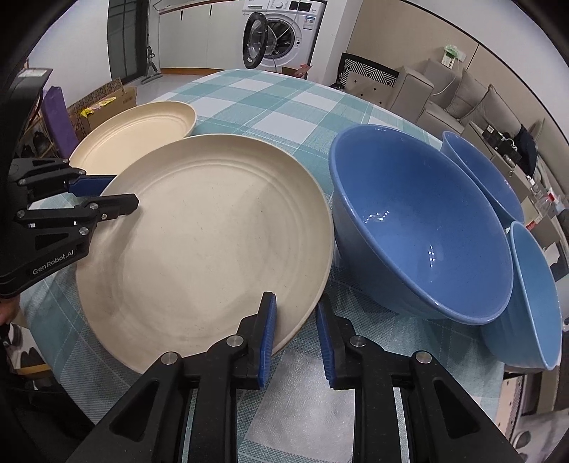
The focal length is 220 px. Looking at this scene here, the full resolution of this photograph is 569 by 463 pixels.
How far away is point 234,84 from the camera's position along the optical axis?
359mm

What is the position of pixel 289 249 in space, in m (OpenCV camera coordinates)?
(-0.003, 0.002, 0.150)

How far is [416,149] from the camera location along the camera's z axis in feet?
0.544

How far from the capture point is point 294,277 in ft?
0.451

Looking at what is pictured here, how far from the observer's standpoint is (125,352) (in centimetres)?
9.1

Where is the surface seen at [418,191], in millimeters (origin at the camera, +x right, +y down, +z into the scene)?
(120, -53, 183)

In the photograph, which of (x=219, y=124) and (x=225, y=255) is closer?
(x=225, y=255)

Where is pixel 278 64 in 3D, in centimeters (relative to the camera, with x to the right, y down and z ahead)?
(-12.2, -134.7, 120.0)

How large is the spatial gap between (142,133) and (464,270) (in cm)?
41.2

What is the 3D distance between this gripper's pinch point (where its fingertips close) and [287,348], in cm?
3.3

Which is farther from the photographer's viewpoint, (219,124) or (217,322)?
(219,124)

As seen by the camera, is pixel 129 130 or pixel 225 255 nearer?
pixel 225 255

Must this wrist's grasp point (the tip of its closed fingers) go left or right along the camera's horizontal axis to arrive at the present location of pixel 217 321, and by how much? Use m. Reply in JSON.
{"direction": "left", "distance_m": 0.050}

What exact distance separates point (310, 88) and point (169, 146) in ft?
1.282

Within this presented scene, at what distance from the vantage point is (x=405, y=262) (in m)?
0.175

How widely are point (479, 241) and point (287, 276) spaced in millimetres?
171

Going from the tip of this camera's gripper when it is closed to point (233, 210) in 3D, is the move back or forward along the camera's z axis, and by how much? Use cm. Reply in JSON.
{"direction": "forward", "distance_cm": 3.9}

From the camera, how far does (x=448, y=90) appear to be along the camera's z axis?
1.084 m

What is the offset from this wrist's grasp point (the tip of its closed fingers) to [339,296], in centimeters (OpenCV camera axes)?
(3.3, 0.2, 3.3)

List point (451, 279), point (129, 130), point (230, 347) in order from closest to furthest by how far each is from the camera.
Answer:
point (230, 347) → point (451, 279) → point (129, 130)

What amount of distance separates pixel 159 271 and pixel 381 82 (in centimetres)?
216.0

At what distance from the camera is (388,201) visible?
0.190m

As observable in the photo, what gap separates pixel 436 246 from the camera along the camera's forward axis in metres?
0.176

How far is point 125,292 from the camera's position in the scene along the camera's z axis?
0.402 ft

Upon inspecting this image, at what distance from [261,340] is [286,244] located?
83 millimetres

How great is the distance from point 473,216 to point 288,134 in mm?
244

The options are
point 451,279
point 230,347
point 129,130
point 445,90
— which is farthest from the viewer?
point 445,90
